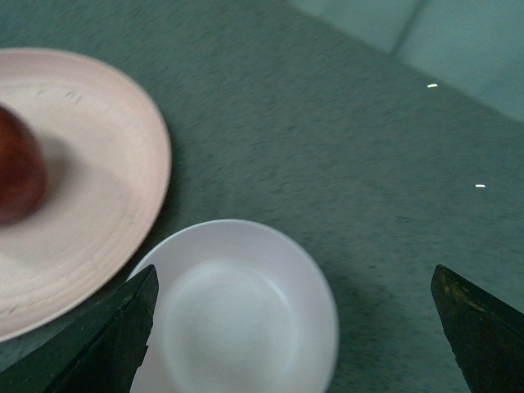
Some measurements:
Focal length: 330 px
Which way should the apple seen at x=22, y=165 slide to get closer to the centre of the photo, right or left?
right
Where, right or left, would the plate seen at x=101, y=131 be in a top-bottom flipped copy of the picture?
left
